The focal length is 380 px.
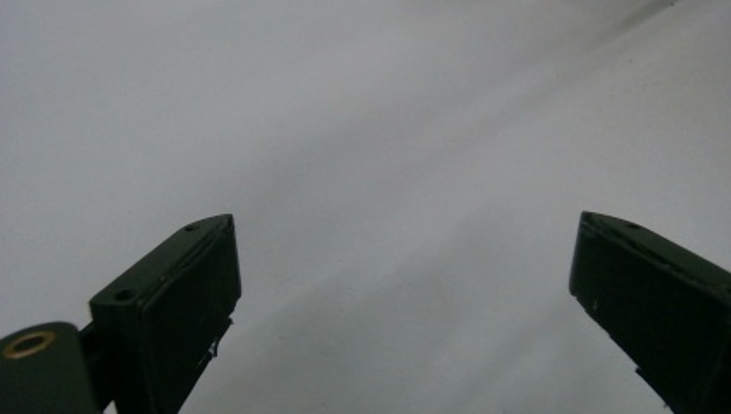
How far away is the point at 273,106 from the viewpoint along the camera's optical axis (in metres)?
0.181

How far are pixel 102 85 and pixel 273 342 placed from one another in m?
0.165

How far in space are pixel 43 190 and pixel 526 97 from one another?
222mm

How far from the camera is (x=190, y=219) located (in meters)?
0.150

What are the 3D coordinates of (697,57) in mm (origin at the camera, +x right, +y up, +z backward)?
(170, 77, -191)

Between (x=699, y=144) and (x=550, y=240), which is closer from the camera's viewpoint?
(x=550, y=240)

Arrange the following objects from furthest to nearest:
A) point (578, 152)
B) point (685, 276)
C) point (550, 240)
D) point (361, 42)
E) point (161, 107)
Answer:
point (361, 42) → point (161, 107) → point (578, 152) → point (550, 240) → point (685, 276)

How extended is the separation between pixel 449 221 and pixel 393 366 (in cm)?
5.8

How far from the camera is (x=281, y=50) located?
7.96 inches

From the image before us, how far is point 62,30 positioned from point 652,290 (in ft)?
0.983

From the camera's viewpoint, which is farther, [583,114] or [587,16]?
[587,16]

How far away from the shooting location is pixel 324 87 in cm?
18.7

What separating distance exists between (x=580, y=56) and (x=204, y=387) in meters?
0.226

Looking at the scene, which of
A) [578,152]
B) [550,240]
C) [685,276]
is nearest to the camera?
[685,276]

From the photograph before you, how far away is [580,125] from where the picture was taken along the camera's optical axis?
0.170 metres

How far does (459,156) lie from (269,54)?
117 mm

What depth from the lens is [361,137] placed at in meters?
0.170

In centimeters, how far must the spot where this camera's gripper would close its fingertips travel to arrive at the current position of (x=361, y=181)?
4.9

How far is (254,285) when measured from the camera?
5.34 inches

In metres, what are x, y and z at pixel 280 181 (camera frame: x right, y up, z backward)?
(-0.036, 0.011, -0.158)

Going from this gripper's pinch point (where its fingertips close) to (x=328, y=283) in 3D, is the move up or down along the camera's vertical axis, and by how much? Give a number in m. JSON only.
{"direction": "down", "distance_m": 0.020}

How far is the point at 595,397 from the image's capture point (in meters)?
0.114

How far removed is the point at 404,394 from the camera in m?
0.116

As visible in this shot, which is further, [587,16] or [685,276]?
[587,16]

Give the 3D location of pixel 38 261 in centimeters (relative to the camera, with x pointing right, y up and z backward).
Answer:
(-12.6, -2.1, -14.3)

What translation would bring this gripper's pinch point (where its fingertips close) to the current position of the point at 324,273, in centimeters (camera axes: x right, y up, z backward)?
(-2.5, -1.7, -2.4)

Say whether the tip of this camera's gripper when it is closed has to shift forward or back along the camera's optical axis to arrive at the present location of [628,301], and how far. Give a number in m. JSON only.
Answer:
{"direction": "back", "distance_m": 0.038}
